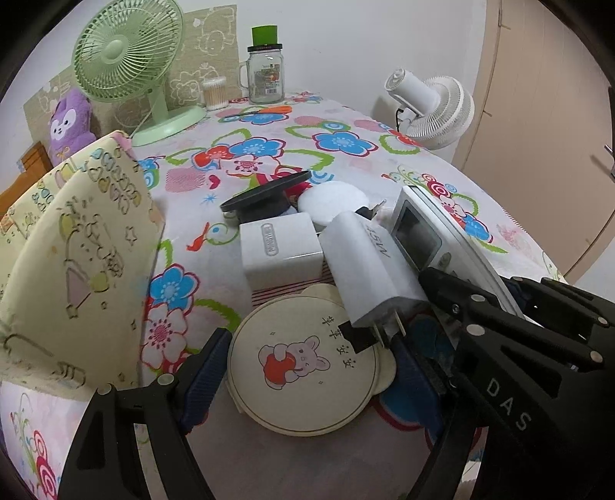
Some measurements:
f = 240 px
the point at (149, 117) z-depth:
325 mm
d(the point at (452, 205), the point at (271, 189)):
177 mm
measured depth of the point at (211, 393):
82 mm
